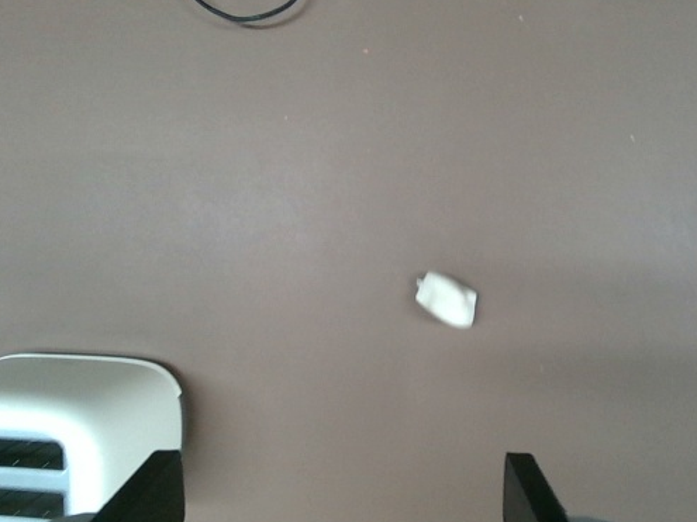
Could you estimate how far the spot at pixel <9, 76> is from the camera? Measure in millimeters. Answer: 600
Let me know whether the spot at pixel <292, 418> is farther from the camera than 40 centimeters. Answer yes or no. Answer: Yes.
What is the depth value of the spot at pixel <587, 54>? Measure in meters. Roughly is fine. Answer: 0.53
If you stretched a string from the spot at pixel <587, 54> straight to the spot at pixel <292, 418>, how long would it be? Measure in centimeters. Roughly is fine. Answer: 47
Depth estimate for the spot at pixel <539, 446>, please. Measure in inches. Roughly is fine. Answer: 21
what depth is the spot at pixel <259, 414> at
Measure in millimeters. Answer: 577
